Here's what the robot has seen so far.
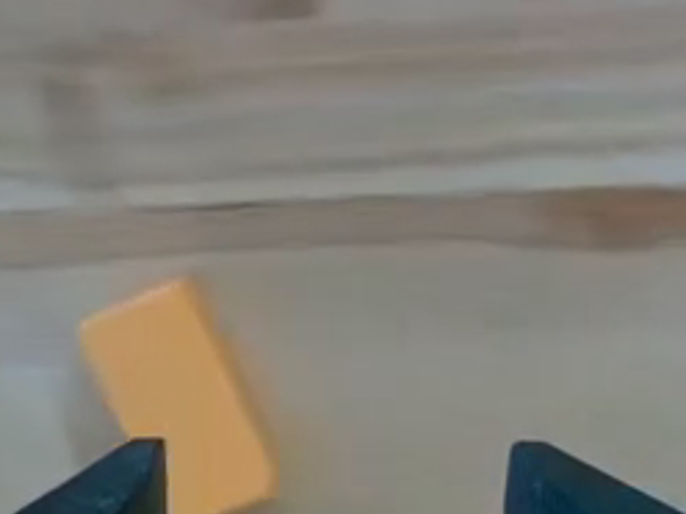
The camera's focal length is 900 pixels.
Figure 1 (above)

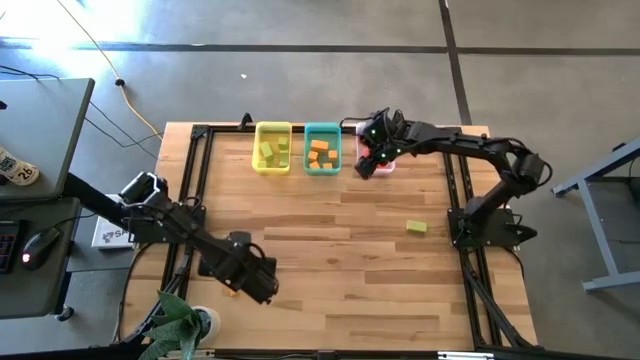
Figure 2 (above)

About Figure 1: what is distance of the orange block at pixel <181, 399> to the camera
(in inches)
9.3
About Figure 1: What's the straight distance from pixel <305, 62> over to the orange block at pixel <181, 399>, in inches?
3.6
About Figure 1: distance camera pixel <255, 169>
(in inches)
9.0
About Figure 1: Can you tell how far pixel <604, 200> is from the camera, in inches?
8.8
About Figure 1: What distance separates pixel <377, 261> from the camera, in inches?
9.0
